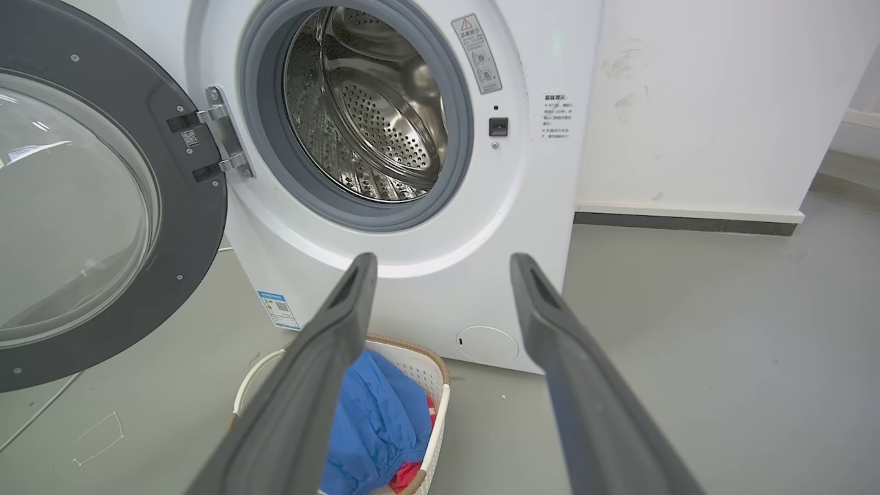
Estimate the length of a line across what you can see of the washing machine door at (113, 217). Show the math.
True span ~ 43.1 cm
Edges: (113, 30), (113, 355)
Span in the image = 355 - 30 = 325 px
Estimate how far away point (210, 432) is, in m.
0.627
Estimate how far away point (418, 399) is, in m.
0.557
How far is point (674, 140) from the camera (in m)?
0.876
